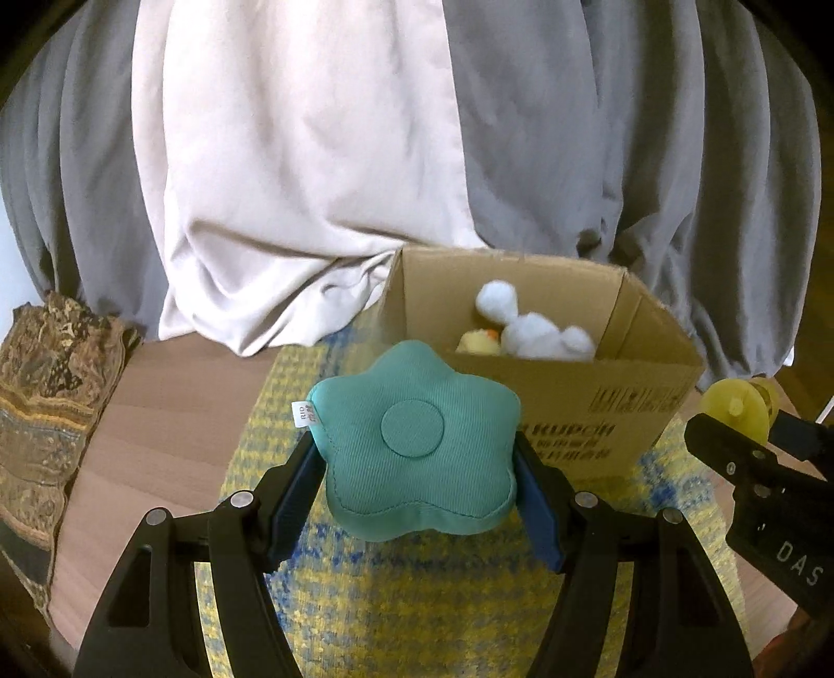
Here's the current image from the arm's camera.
If this photo were printed on thin paper, held up to a light and viewed from the back, on which side would the open cardboard box at column 574, row 407 be: left or right? left
If the open cardboard box at column 574, row 407 were nudged toward the picture's centre line, which way would it travel, right or left? left
